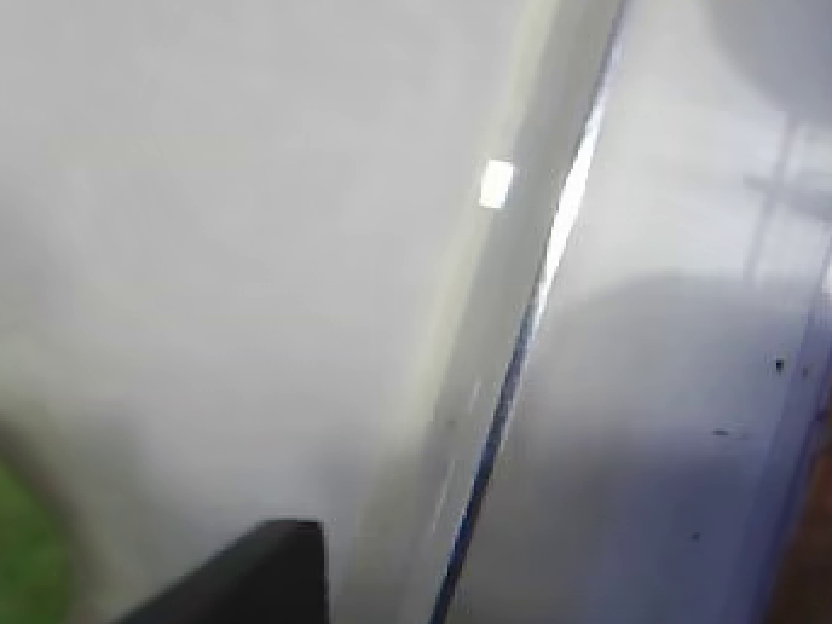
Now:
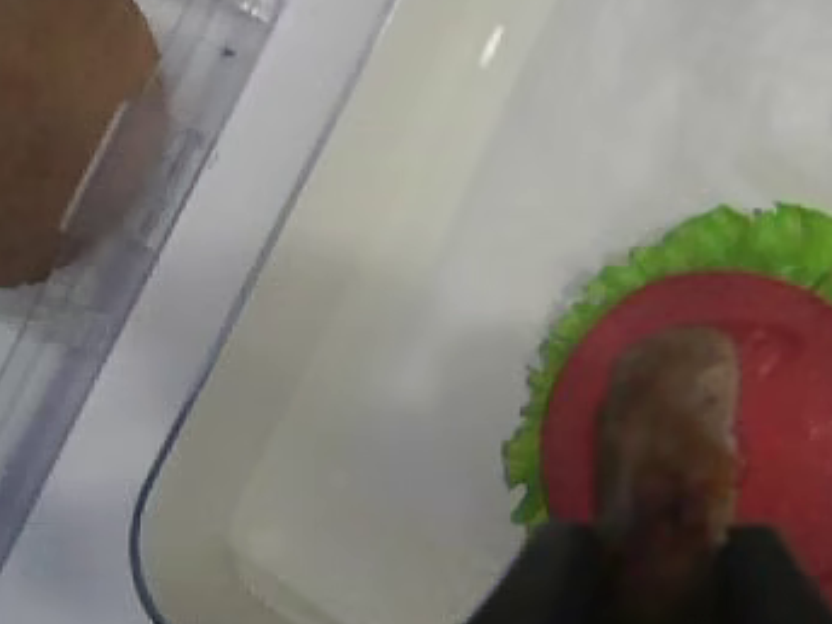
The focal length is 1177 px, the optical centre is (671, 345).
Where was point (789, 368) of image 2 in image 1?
out of view
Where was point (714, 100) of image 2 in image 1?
out of view
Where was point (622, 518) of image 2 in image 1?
moved
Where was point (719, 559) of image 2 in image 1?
on the gripper
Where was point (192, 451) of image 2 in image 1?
out of view
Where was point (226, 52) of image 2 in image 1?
out of view
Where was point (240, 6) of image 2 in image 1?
out of view
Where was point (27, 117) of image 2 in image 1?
out of view
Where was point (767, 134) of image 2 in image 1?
out of view
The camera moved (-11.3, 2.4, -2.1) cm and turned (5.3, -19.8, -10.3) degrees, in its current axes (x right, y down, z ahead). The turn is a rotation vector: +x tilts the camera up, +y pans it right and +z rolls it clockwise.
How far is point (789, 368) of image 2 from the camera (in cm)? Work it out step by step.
Match in image 1: out of view, so can't triangulate
Depth ≈ 25.0 cm
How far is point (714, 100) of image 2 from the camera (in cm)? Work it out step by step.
Match in image 1: out of view, so can't triangulate
Depth ≈ 29.2 cm
